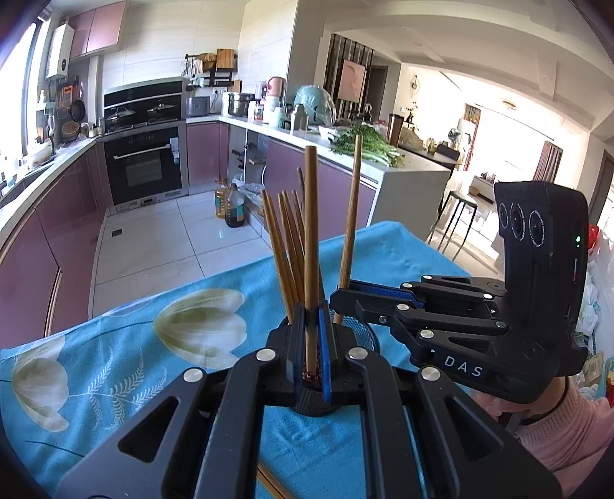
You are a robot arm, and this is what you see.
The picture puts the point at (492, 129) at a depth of 12.0 feet.
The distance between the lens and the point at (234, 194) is 5.6 feet.
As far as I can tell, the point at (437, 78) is 11.8 feet from the camera.
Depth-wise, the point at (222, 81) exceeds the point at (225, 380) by 6.6 feet.
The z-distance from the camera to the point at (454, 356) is 0.3 feet.
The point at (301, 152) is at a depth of 3.5 feet.
